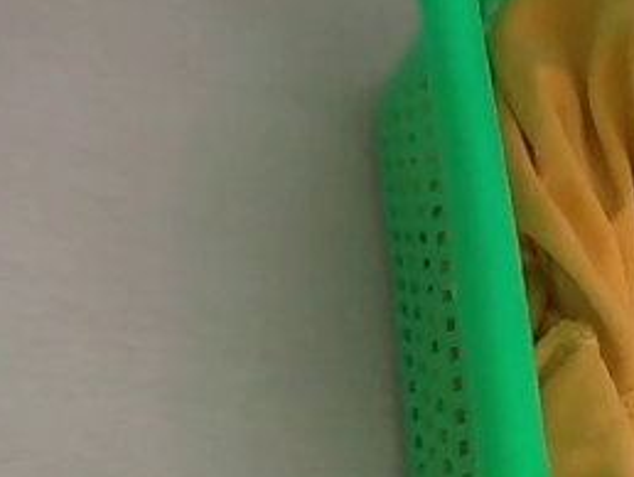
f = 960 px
Q1. What distance is there between the surface at x=475, y=202 and the surface at x=251, y=170? Answer in meters. A rough figure will do. Just the number.
A1. 0.10

Q2. Quick one: depth of the surface at x=180, y=234? Answer in meters. A rough figure will do. Just the number.
A2. 0.28

Q3. Camera distance of the surface at x=475, y=202? Answer in meters. A rough figure will do. Just the number.
A3. 0.21

Q4. Which of the surface at x=101, y=92 or the surface at x=394, y=62 is the shorter distance from the camera?
A4. surface at x=101, y=92

Q5. What's the camera's distance to the surface at x=251, y=170? Answer in meters. A rough figure will do. Just the number.
A5. 0.29

Q6. distance camera the surface at x=418, y=121
Answer in meters. A rough figure will do. Just the number.
A6. 0.27

